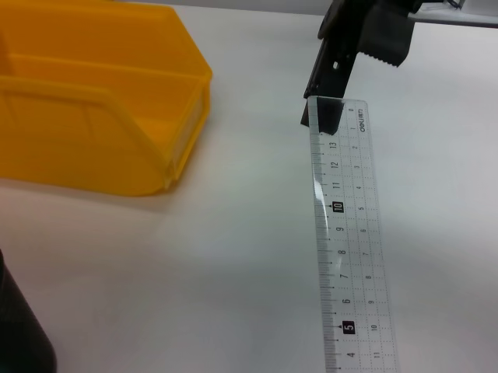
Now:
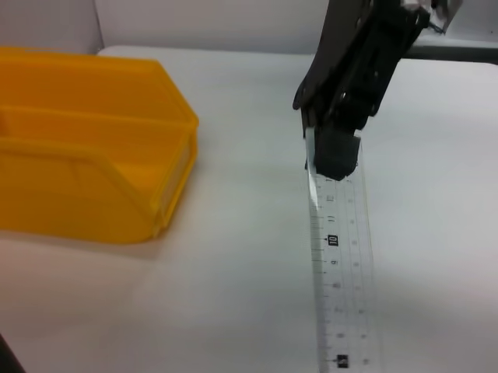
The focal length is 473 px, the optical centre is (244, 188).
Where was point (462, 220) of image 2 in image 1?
[481, 183]
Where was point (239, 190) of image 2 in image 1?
[252, 147]
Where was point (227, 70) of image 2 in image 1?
[242, 26]
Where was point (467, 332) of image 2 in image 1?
[482, 292]
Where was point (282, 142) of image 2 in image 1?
[298, 101]
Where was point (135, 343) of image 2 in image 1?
[145, 292]
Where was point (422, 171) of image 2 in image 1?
[442, 133]
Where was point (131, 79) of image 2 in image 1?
[145, 27]
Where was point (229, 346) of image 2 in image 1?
[239, 298]
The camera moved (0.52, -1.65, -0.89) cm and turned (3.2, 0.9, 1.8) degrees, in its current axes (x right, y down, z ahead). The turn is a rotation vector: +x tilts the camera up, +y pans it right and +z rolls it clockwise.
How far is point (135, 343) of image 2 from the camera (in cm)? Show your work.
Match in image 1: (145, 292)
Lens distortion: small
Corrected for the turn = (145, 292) rotated by (-3.2, -0.9, -1.8) degrees = (140, 324)
Shift in y = 324 − 343 = -19 px
Pixels from centre = 324 − 188 = 136 px
Depth = (focal length × move down − pixels from centre × move ahead) ÷ shift = (473 × (-1.65) − 136 × (-0.89)) ÷ (-19) = (-780.45 − (-121.04)) ÷ (-19) = -659.41 ÷ (-19) = 34.7 cm
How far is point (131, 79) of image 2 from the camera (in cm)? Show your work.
Match in image 1: (145, 27)
Lens distortion: small
Corrected for the turn = (145, 27) rotated by (-3.2, -0.9, -1.8) degrees = (134, 59)
Shift in y = 59 − 79 = -20 px
Pixels from centre = 59 − 188 = -129 px
Depth = (focal length × move down − pixels from centre × move ahead) ÷ shift = (473 × (-1.65) − (-129) × (-0.89)) ÷ (-20) = (-780.45 − 114.81) ÷ (-20) = -895.26 ÷ (-20) = 44.8 cm
